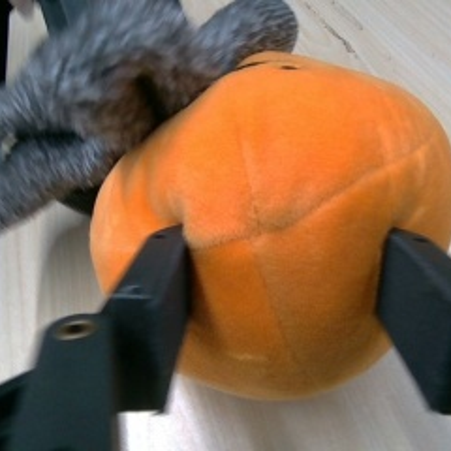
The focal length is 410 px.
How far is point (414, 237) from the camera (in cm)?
9.0
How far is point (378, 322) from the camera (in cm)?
9.6
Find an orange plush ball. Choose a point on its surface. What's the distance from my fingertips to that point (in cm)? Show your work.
Where the fingertips would meet: at (276, 249), depth ≈ 11.2 cm
Orange plush ball: at (301, 162), depth ≈ 8.8 cm
Ahead = object depth - fingertip depth = 8.8 - 11.2 = -2.4 cm
Right of the fingertips ≈ 0.4 cm
Down from the fingertips ≈ -2.0 cm
Straight-line distance = sqrt(ahead^2 + right^2 + down^2) = sqrt((-2.4)^2 + 0.4^2 + (-2.0)^2) = 3.1 cm
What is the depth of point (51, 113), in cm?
12.7
